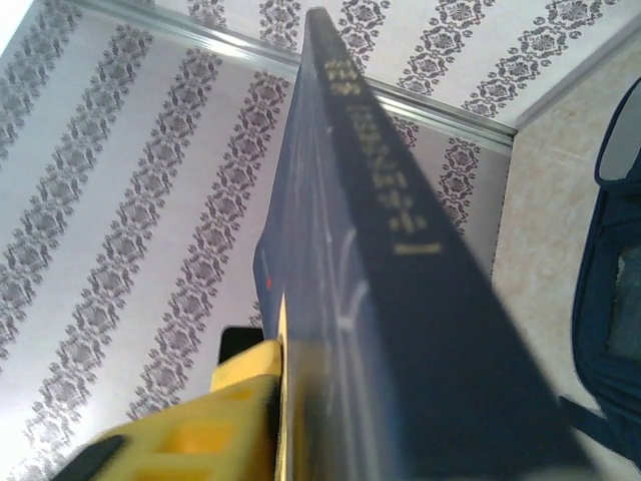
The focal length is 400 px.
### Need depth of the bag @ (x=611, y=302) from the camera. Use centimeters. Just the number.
28.0

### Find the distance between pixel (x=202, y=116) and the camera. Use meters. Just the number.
0.724

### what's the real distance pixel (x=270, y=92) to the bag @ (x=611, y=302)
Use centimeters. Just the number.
65.5

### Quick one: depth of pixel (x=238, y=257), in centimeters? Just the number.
68.0

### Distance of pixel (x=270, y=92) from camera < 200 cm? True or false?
True

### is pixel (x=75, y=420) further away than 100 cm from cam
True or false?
False

